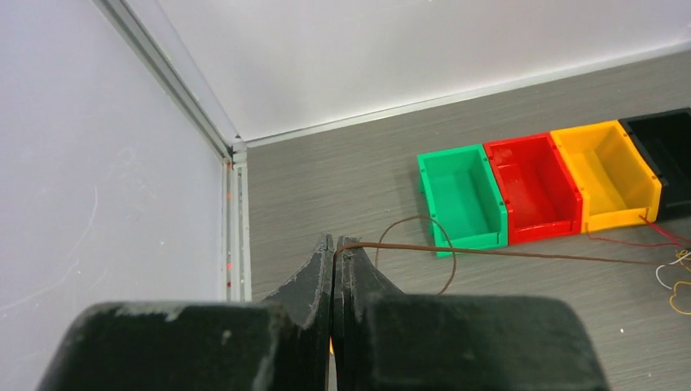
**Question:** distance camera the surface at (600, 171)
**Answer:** 66.3cm

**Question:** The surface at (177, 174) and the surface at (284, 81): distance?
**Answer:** 27.7cm

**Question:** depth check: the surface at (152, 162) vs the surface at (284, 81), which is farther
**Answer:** the surface at (284, 81)

